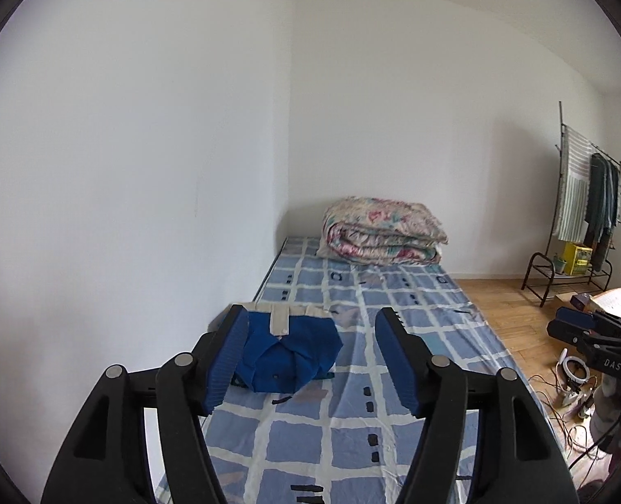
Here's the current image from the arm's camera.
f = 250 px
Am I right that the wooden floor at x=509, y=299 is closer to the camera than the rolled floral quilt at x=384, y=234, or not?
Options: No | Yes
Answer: No
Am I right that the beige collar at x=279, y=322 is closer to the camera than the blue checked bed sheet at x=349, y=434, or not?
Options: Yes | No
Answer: No
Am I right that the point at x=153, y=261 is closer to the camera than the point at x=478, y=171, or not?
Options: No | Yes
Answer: Yes
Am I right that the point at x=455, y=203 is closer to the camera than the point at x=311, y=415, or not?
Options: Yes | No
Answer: No
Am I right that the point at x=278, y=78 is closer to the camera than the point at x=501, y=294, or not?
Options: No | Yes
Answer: Yes
